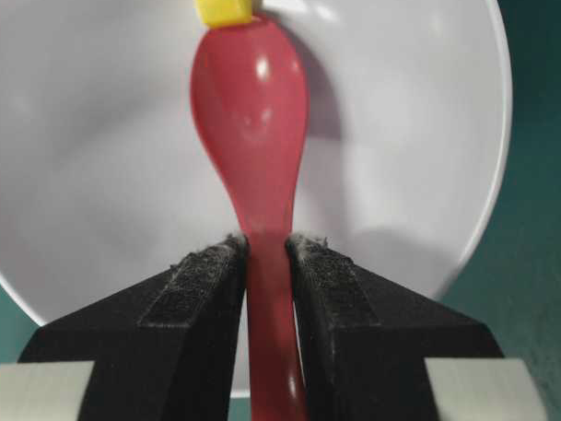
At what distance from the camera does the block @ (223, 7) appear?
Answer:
approximately 0.189 meters
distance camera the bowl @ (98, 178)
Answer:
approximately 0.205 meters
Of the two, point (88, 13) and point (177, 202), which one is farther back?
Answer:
point (177, 202)
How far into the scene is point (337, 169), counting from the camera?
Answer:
approximately 0.206 meters
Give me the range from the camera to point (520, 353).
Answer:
approximately 0.219 meters
